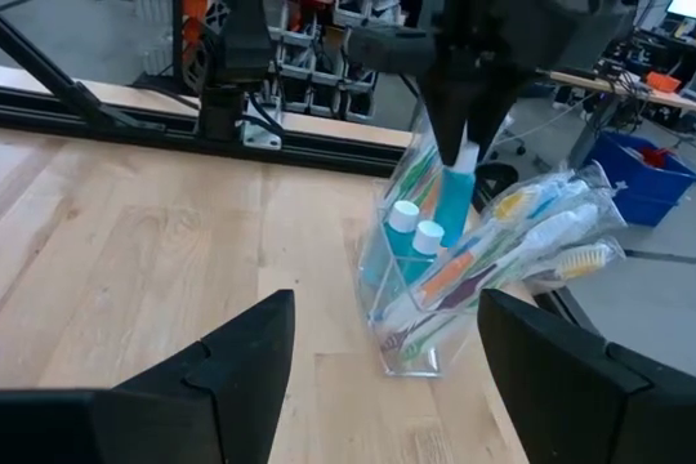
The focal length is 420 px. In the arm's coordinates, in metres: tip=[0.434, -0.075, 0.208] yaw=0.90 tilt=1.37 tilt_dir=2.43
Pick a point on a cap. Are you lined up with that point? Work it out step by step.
Cap: pixel (402, 219)
Where the gripper would land if lowered straight down: below the picture
Offset right in the picture: about 0.060 m
Offset up in the picture: about 0.227 m
Picture right, in the arm's axes = (cos(yaw), sin(yaw)) = (cos(0.90), sin(0.90)) = (0.622, 0.783)
Picture up, in the arm's axes = (-sin(yaw), cos(yaw)) = (-0.783, 0.622)
Move = offset right * picture right + offset up * picture up = 0.060 * (0.622, 0.783) + 0.227 * (-0.783, 0.622) = (-0.140, 0.188) m
New position = tip + move = (0.434, -0.075) + (-0.140, 0.188) = (0.294, 0.113) m
Distance to move = sqrt((-0.140)^2 + 0.188^2) = 0.234 m
Lined up (within 0.02 m)? 0.234 >= 0.02, so no
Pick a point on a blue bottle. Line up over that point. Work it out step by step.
Blue bottle: pixel (456, 174)
Where the gripper would land if lowered straight down: below the picture
Offset right in the picture: about 0.088 m
Offset up in the picture: about 0.220 m
Picture right, in the arm's axes = (cos(yaw), sin(yaw)) = (cos(0.90), sin(0.90)) = (0.622, 0.783)
Picture up, in the arm's axes = (-sin(yaw), cos(yaw)) = (-0.783, 0.622)
Move = offset right * picture right + offset up * picture up = 0.088 * (0.622, 0.783) + 0.220 * (-0.783, 0.622) = (-0.118, 0.206) m
New position = tip + move = (0.434, -0.075) + (-0.118, 0.206) = (0.316, 0.131) m
Distance to move = sqrt((-0.118)^2 + 0.206^2) = 0.237 m
Lined up before the move (within 0.02 m)? 0.237 >= 0.02, so no
